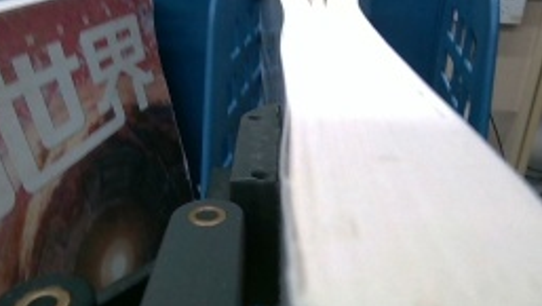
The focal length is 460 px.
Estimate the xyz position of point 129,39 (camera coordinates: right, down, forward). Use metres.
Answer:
(-0.059, -0.048, 0.189)

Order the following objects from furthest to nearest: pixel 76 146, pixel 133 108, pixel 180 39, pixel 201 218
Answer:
pixel 180 39, pixel 133 108, pixel 76 146, pixel 201 218

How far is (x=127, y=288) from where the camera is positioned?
0.07 meters

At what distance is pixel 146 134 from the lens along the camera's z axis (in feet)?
0.66

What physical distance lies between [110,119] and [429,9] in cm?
14.7

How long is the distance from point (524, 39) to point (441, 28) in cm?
119.4

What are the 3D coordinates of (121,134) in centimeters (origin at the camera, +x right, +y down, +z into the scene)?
(-6.0, -0.8, 18.5)

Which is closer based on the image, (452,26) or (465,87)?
(465,87)

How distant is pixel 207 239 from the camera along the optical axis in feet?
0.23

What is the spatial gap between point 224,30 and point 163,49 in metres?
0.10

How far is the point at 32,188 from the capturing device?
14.4 cm

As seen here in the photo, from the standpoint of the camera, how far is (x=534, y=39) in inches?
46.92

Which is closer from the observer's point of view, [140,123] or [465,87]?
[465,87]

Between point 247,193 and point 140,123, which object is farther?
point 140,123

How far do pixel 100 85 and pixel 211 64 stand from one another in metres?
0.06

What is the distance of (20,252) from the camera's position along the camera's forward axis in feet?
0.46

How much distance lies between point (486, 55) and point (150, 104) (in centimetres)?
13.9

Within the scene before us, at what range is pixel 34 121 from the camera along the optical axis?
0.14 metres

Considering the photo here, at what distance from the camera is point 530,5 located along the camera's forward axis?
3.780ft

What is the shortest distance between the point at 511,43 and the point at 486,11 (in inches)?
49.70

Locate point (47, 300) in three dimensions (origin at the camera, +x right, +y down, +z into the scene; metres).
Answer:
(-0.030, 0.020, 0.064)

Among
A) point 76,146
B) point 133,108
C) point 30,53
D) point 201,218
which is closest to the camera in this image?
point 201,218

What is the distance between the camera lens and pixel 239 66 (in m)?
0.17
